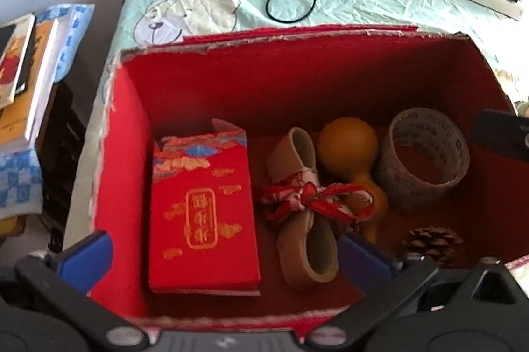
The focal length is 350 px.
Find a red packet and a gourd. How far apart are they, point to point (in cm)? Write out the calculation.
Red packet: pixel (203, 213), depth ≈ 25.9 cm
Gourd: pixel (351, 148), depth ≈ 27.4 cm
Difference across the image ≈ 12.9 cm
Depth difference = 27.4 - 25.9 = 1.5 cm
Distance = √(difference across the image² + depth difference²) = √(12.9² + 1.5²) = 13.0 cm
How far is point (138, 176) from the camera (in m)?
0.266
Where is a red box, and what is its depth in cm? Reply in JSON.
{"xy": [311, 64], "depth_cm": 26.5}
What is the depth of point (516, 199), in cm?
19.2
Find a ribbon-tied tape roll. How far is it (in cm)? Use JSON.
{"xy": [303, 209], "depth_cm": 25.3}
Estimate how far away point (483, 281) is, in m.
0.072
